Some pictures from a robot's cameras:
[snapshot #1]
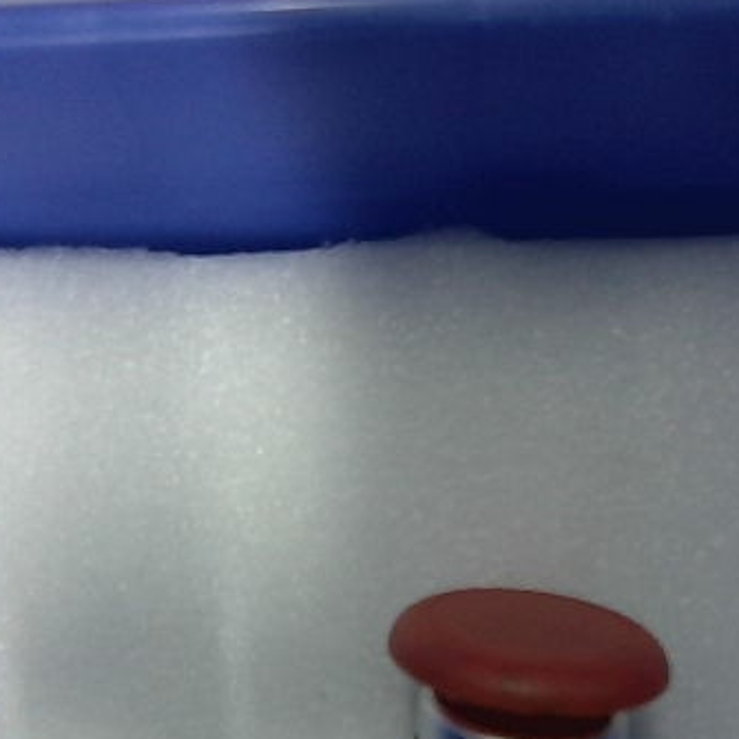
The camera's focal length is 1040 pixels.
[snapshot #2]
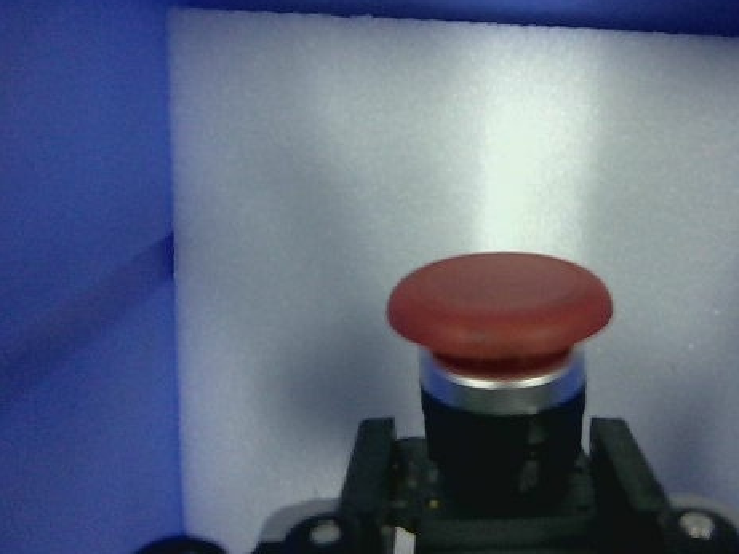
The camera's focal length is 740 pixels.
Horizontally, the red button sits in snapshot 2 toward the right.
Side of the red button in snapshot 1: right.
